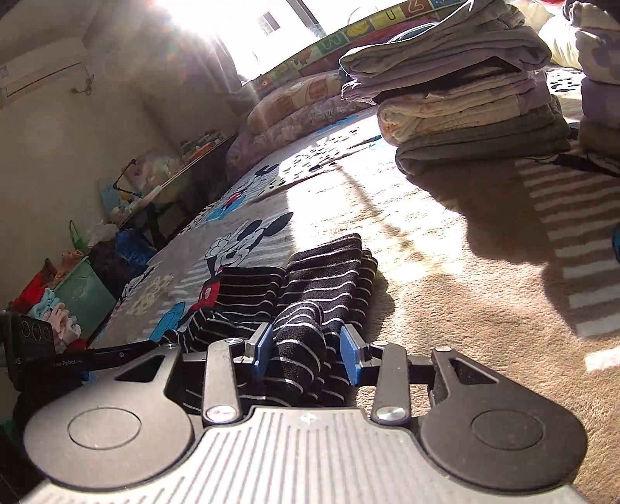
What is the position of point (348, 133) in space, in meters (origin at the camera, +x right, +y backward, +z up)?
(0.129, -0.821, 0.394)

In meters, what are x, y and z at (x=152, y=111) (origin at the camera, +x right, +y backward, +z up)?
(-1.310, -1.959, 1.278)

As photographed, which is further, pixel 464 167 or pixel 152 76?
pixel 152 76

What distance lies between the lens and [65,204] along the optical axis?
1383 millimetres

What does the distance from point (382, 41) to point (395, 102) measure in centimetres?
114.8

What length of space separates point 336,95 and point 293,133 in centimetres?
26.5

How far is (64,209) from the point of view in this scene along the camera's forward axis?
137.2 cm

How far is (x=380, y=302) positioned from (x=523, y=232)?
140mm

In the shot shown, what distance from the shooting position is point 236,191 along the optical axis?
3.339 feet

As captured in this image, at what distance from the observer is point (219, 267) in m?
0.496

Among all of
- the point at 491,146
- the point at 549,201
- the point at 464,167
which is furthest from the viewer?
the point at 464,167

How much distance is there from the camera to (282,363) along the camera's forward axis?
5.50 inches

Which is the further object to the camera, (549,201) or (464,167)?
(464,167)

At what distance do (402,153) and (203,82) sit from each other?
6.394 ft

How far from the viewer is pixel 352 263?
9.68 inches

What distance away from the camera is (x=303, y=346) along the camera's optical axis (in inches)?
5.70

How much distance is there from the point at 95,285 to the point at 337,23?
6.328 ft

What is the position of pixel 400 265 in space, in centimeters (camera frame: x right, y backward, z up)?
(8.5, -25.3, -0.4)

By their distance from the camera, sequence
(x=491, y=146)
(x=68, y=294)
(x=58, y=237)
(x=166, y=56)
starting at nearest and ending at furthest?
(x=491, y=146) → (x=68, y=294) → (x=58, y=237) → (x=166, y=56)

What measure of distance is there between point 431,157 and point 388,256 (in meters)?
0.165

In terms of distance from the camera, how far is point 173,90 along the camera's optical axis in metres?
1.786

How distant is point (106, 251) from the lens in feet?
4.104
